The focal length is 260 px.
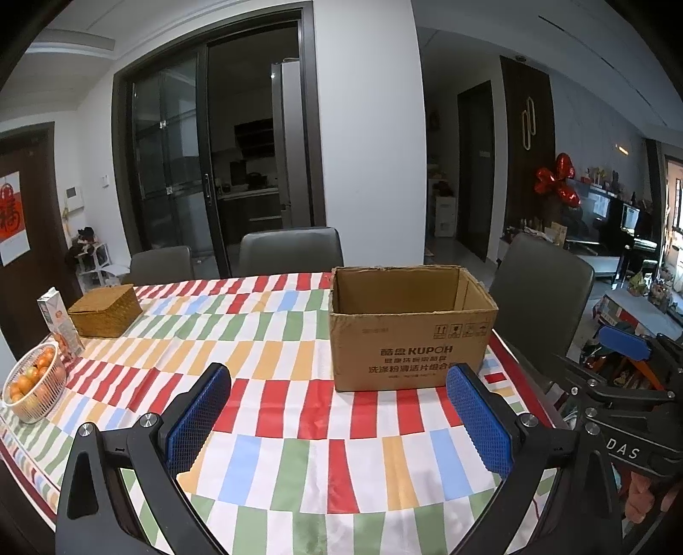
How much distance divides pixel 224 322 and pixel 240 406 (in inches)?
10.78

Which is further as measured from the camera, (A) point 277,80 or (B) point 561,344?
(A) point 277,80

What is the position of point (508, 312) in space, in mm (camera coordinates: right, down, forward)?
(601, 78, 787)

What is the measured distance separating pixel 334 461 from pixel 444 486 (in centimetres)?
14.6

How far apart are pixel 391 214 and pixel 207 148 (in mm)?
1243

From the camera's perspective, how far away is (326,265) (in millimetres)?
910

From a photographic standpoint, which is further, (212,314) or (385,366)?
(212,314)

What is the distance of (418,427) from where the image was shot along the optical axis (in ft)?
1.056

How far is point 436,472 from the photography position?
255mm

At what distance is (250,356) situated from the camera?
0.478 metres

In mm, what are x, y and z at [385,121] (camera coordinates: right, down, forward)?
(259, -933, 1214)

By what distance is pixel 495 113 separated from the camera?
6.103 ft

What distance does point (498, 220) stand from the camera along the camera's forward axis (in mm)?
2295

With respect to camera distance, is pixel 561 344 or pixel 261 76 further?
pixel 261 76

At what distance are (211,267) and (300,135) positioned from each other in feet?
3.701

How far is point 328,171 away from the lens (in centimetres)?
136.1

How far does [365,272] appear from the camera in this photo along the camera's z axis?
44.8 centimetres

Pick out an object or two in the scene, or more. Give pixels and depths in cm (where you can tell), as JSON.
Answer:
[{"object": "small white carton", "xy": [59, 320]}, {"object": "woven lidded basket", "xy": [104, 309]}, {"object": "open brown cardboard box", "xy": [409, 337], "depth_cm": 33.1}, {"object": "checked tablecloth", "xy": [273, 341], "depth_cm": 52.0}]
